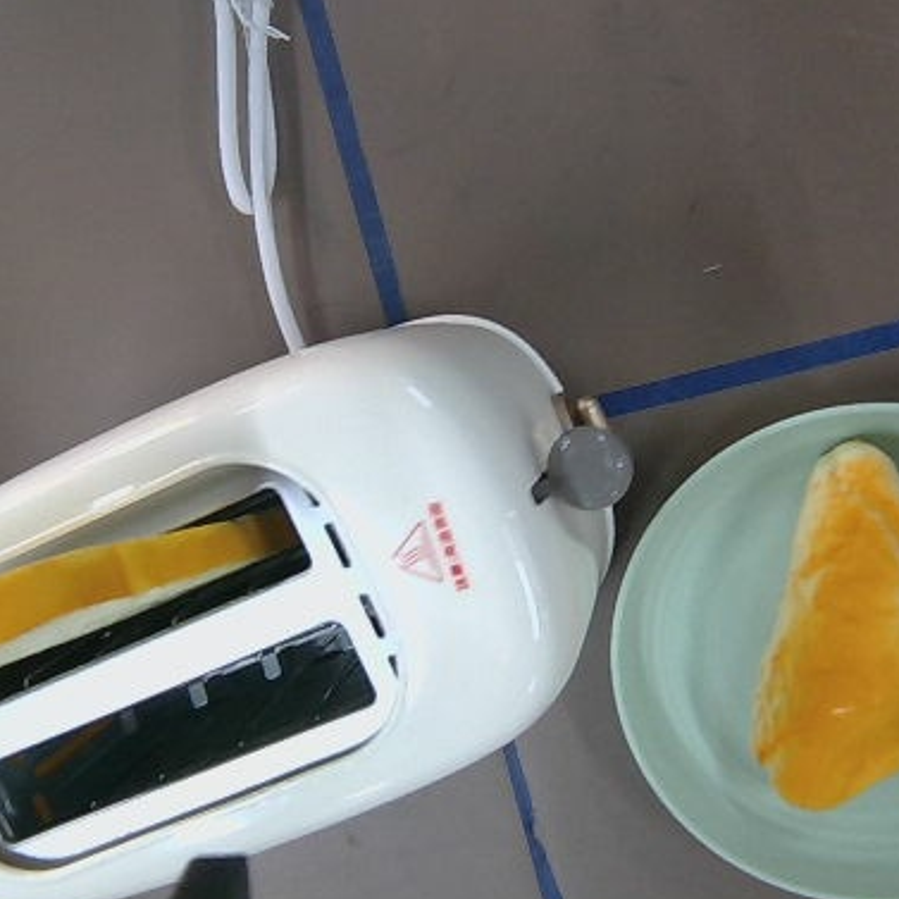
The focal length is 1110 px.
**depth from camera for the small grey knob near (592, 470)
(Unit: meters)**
0.312 m.

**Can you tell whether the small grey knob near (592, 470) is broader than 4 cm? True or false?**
False.

